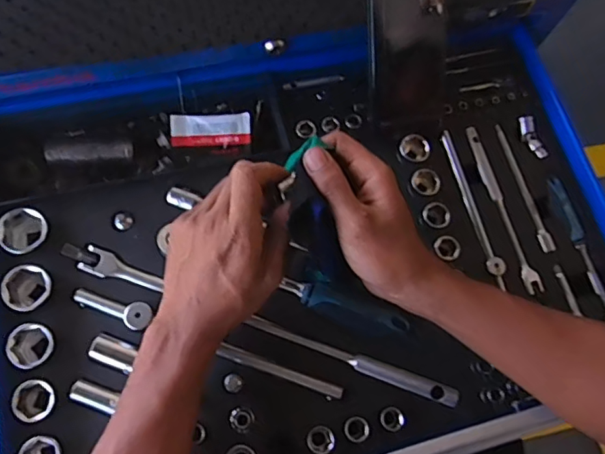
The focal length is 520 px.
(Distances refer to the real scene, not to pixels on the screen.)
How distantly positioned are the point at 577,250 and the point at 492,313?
0.191 meters

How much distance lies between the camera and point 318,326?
0.472m

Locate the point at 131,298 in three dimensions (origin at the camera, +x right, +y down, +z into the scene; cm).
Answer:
(-15.2, 6.3, 45.9)

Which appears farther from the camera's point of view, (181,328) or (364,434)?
(364,434)

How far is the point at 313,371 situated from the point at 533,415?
184 millimetres

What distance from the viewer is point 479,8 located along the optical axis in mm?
530

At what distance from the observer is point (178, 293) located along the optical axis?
15.79 inches

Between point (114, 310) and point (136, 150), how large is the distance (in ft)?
0.543

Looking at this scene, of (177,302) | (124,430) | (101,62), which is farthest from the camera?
(101,62)

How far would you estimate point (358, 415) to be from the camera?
444 mm

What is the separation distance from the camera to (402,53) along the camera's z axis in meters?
0.505

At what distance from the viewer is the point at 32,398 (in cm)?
43.1

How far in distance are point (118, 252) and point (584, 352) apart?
396 mm

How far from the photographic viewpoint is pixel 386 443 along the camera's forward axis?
434 mm

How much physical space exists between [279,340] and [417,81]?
29.0 cm

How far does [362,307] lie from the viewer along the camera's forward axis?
468mm

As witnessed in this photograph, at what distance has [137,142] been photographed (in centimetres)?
52.5

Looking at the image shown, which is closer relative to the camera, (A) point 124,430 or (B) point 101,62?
(A) point 124,430

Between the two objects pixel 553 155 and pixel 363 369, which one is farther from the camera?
pixel 553 155

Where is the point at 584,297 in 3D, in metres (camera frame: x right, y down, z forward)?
(0.281, 0.070, 0.516)

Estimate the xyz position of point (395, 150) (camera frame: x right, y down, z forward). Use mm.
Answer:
(96, -78, 531)

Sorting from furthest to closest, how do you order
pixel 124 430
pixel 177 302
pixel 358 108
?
pixel 358 108
pixel 177 302
pixel 124 430

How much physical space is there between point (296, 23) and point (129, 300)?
29.7 centimetres
